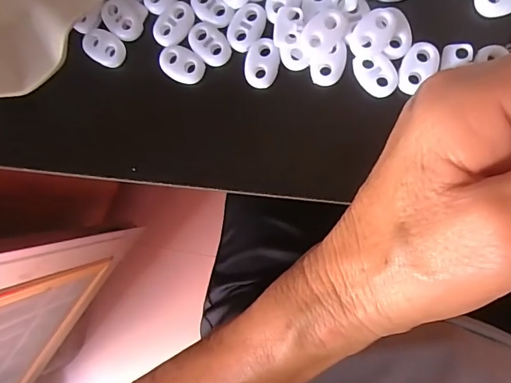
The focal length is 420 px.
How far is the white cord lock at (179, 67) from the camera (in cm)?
19.8
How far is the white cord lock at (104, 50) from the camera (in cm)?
20.7
